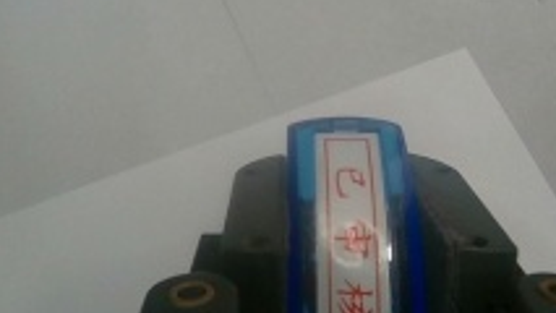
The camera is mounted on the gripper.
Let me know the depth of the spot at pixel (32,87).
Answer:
Looks like 16.7 centimetres.
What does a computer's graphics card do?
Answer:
It processes and renders images for the display.
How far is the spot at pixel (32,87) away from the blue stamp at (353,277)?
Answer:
Somewhere around 13.0 centimetres.
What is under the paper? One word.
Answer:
Surface
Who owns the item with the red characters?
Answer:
I can't tell from the photo who owns it.
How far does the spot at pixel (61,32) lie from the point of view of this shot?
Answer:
The spot at pixel (61,32) sits about 17.4 centimetres away.
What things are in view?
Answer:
A blue stamp, black gripper, white paper
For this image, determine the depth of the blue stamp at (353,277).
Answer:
7.0 centimetres from the camera.
